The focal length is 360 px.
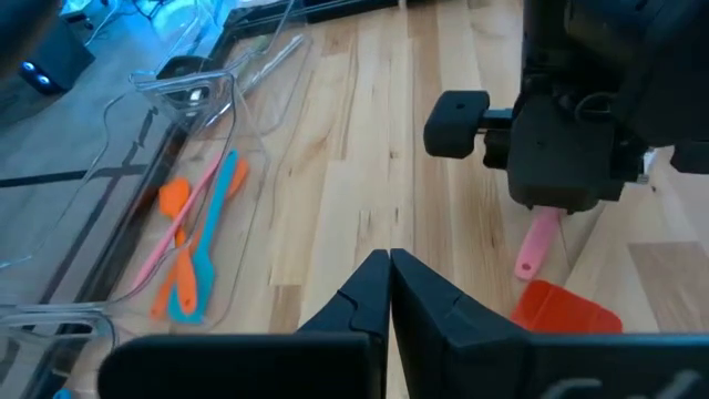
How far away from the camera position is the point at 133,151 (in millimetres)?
503

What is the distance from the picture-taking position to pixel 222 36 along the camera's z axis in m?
0.627

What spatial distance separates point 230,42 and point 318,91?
255mm

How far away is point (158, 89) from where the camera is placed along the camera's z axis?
0.401 m

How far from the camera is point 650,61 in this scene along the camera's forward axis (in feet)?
0.388

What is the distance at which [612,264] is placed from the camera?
267mm

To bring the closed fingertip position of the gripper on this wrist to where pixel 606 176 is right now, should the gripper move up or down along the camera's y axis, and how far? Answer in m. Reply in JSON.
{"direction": "up", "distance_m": 0.032}

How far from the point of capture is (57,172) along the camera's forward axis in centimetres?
213.1

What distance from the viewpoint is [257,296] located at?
332 mm

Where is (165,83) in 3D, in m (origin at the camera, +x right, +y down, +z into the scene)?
(-0.210, -0.131, 0.392)

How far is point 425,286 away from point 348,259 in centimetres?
25.5

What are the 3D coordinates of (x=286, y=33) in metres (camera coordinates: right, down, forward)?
(-0.118, -0.283, 0.597)

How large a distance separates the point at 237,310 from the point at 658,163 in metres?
0.392

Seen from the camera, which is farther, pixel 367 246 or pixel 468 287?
pixel 367 246

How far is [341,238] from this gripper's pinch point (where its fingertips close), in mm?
237

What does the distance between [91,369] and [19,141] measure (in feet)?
10.098

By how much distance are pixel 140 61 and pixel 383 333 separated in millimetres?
3331

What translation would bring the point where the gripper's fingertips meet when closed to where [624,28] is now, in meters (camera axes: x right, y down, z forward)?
(0.083, -0.080, 0.015)

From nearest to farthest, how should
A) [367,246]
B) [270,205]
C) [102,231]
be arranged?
[367,246], [270,205], [102,231]

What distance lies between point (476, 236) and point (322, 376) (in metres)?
0.294

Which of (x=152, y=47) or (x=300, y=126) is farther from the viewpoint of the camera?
(x=152, y=47)

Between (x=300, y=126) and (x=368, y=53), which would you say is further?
(x=368, y=53)

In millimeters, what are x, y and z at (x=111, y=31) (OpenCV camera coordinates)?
(-2266, -1582, 3275)

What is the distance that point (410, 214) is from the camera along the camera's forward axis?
13.41 inches

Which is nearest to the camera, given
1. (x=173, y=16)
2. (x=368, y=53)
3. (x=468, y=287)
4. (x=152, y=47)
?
(x=468, y=287)

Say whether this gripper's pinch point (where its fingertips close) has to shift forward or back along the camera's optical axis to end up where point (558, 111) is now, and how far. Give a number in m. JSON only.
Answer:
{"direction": "forward", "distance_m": 0.084}

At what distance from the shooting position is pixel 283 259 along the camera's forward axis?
0.348 m
